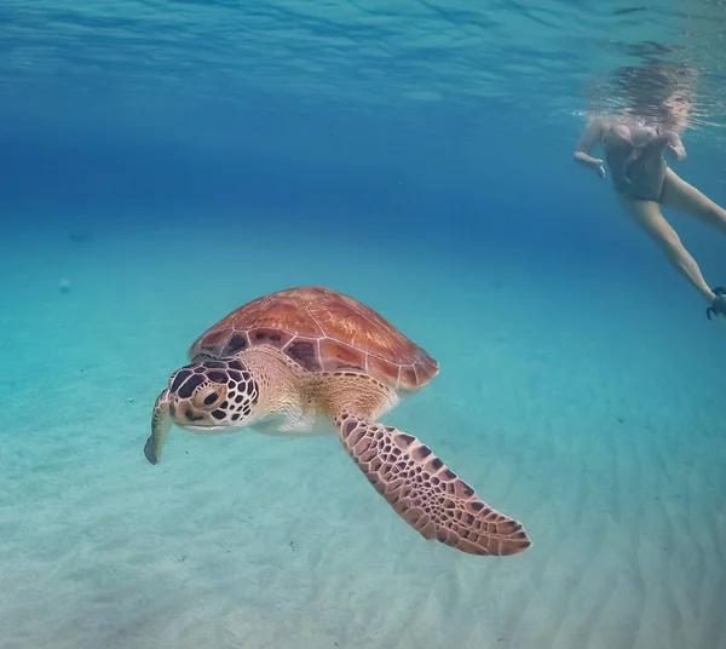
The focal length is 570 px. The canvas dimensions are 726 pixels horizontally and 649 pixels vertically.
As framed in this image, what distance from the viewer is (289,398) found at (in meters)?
3.77

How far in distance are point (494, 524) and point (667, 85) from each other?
14.3m

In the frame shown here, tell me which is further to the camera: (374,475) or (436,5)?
(436,5)

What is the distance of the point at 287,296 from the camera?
4.34m

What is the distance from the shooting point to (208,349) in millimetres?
4125

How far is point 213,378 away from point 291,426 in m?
1.08

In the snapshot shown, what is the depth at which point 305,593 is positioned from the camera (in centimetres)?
410

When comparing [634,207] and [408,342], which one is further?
[634,207]

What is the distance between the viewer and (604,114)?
18391mm

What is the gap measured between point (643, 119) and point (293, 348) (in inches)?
670

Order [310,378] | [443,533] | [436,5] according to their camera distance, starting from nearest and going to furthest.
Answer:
[443,533], [310,378], [436,5]

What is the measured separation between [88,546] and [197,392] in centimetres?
229

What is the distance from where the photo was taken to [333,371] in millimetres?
3754

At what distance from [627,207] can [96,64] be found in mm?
22381

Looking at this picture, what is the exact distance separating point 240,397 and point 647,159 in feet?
29.9

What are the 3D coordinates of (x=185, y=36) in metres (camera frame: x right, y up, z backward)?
(-5.31, 8.61, -17.06)

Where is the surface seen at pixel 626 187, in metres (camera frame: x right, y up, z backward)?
(4.41, 2.30, -9.55)

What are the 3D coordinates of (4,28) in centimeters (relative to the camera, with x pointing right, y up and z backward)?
(-1095, 903, -1738)

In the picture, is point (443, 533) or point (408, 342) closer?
point (443, 533)

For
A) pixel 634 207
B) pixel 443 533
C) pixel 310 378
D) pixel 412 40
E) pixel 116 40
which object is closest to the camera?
pixel 443 533

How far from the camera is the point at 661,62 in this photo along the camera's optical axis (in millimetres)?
11992

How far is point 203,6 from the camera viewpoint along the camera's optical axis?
43.9 ft

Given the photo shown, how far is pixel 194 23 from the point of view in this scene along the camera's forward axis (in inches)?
599
